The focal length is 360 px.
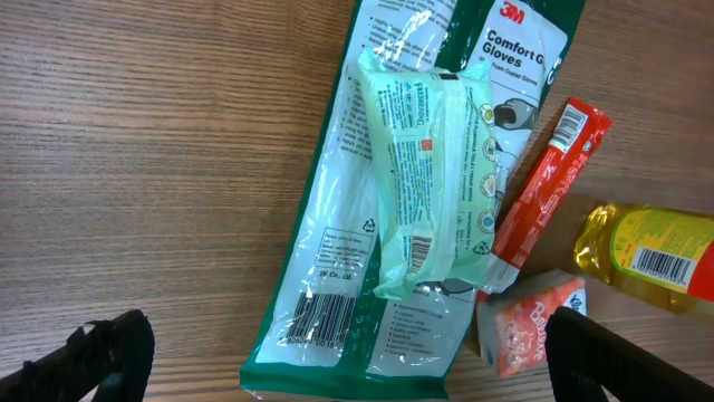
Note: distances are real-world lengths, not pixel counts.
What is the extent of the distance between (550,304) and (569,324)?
0.628ft

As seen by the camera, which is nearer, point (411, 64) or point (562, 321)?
point (562, 321)

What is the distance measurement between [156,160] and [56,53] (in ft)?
0.207

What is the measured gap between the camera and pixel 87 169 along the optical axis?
0.175m

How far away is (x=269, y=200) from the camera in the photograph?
0.667ft

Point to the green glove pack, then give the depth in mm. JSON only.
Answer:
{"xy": [335, 278], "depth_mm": 205}

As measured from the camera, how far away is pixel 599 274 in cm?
25.8

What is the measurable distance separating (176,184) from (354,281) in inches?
4.32

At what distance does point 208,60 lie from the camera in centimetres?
18.5

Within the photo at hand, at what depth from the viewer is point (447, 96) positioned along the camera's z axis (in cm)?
18.0

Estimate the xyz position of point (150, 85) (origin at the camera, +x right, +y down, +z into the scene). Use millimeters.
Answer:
(-104, -58, 179)

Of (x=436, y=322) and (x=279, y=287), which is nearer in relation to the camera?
(x=279, y=287)

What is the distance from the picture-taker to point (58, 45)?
16.6 centimetres

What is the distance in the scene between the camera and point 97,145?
175 millimetres

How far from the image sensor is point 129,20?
17.3 cm

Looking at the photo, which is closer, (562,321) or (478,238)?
(562,321)

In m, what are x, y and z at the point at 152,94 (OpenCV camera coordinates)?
(-0.104, -0.054, 0.180)

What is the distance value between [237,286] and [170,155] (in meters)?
0.079
